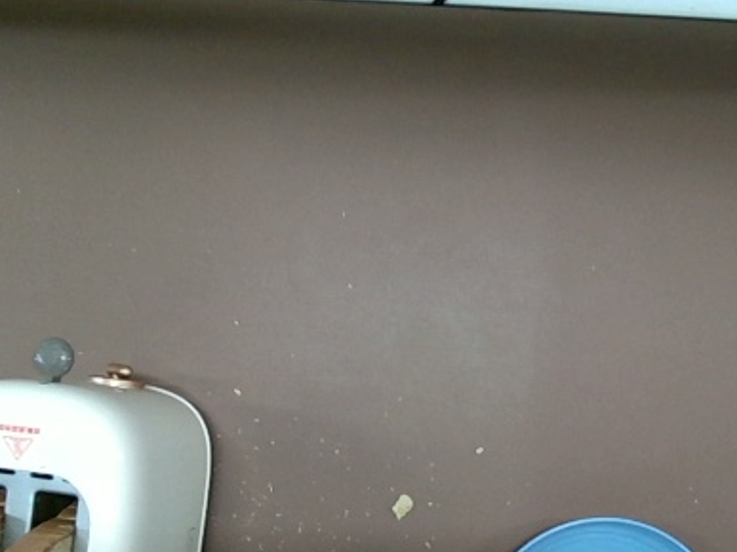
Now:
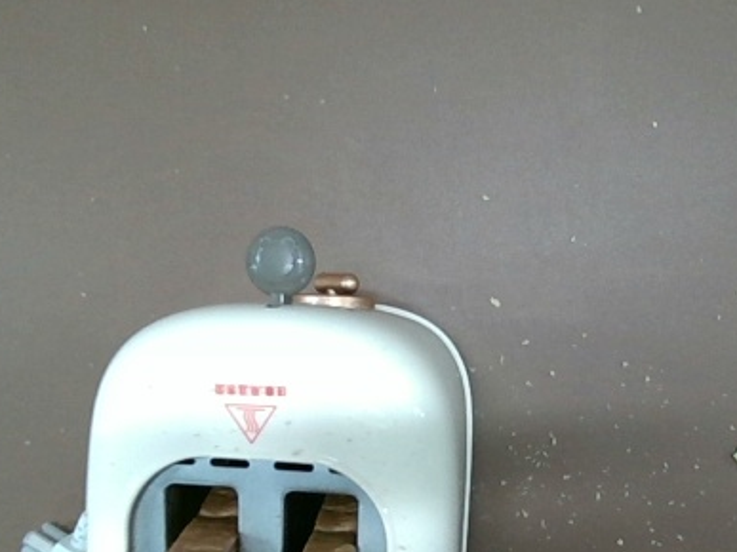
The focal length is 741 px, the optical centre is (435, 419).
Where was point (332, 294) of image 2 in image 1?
[115, 377]
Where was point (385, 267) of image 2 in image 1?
[165, 362]
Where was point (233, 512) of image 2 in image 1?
[4, 502]
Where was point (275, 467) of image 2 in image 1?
[30, 475]
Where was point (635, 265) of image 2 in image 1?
[332, 375]
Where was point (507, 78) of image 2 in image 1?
[256, 248]
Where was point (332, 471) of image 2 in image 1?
[63, 480]
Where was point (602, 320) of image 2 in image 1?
[309, 410]
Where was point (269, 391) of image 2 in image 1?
[30, 430]
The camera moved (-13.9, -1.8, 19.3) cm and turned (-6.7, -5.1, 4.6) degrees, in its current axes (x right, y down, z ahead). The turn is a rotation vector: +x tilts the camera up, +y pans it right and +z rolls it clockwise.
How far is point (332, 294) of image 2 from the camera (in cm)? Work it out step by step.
Match in image 1: (115, 377)
Lens distortion: small
Without the rotation = (115, 377) rotated by (6.7, 5.1, -4.6) degrees = (182, 315)
Shift in x = 182 - 332 = -150 px
Pixels from centre = 182 - 435 = -253 px
Depth = (focal length · move right - pixels from centre · move ahead) / shift = (741 · (-13.9) - (-253) · 19.3) / (-150) = (-10299.9 - (-4882.9)) / (-150) = -5417 / (-150) = 36.1 cm
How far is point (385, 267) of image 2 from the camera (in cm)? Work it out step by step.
Match in image 1: (165, 362)
Lens distortion: small
Without the rotation = (165, 362) rotated by (6.7, 5.1, -4.6) degrees = (227, 296)
Shift in x = 227 - 385 = -158 px
Pixels from centre = 227 - 435 = -208 px
Depth = (focal length · move right - pixels from centre · move ahead) / shift = (741 · (-13.9) - (-208) · 19.3) / (-158) = (-10299.9 - (-4014.4)) / (-158) = -6285.5 / (-158) = 39.8 cm
